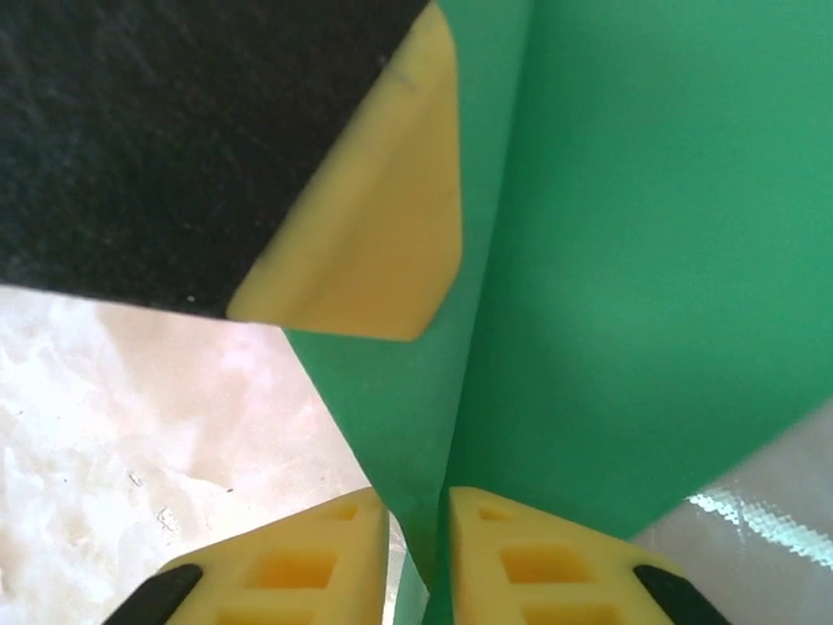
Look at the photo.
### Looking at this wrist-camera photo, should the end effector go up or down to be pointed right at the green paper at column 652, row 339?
Up in the wrist-cam view.

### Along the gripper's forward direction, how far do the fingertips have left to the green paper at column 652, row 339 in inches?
About 1 in, forward only.

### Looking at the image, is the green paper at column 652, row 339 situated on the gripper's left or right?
I'm going with right.

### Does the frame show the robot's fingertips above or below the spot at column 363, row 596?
In the frame, the robot's fingertips are above the spot at column 363, row 596.

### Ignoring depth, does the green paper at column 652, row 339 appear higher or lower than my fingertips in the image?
In the image, the green paper at column 652, row 339 appears higher than the fingertips.

